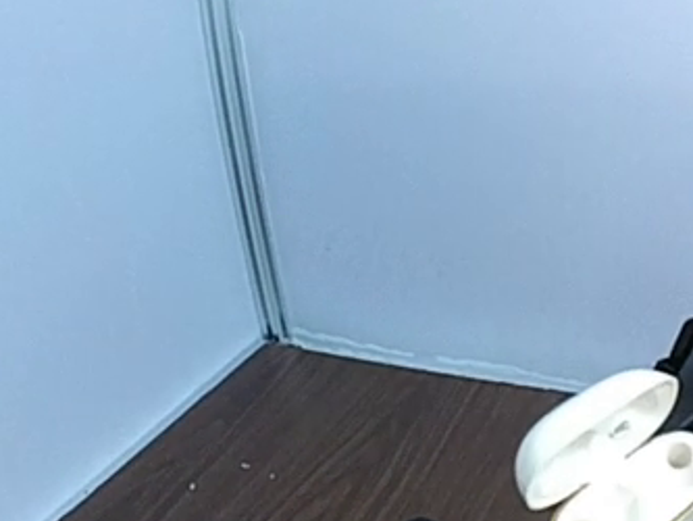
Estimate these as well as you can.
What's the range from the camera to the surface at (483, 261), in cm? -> 77.4 cm
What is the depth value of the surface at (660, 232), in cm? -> 65.1 cm
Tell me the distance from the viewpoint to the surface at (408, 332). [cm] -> 87.2 cm
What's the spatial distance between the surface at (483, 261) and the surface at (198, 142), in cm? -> 37.0 cm
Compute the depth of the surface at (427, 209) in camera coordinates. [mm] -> 788 mm
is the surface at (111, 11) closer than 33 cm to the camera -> no
